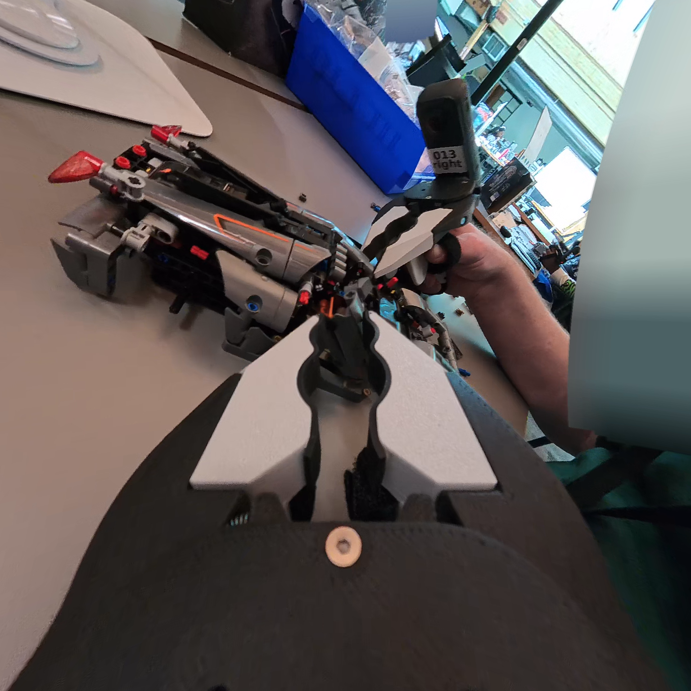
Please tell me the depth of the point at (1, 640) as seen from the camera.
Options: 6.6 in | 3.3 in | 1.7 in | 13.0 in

3.3 in

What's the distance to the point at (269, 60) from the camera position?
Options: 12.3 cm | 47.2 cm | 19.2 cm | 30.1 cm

47.2 cm

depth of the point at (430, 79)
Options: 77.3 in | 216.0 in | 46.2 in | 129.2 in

77.3 in

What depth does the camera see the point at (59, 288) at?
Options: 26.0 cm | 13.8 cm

13.8 cm

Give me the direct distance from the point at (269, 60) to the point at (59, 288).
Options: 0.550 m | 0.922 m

0.550 m

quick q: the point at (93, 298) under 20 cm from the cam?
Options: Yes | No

Yes

